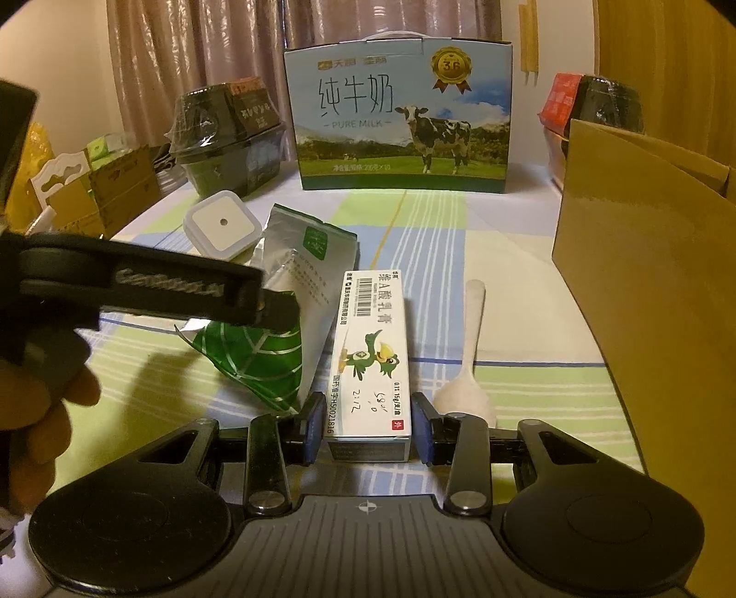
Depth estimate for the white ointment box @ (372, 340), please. 15.7 cm
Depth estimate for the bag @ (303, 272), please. 20.6 cm
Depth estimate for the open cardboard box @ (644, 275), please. 13.5 cm
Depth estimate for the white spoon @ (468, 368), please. 19.0 cm
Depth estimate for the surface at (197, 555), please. 3.9 cm
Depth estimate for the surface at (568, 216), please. 23.1 cm
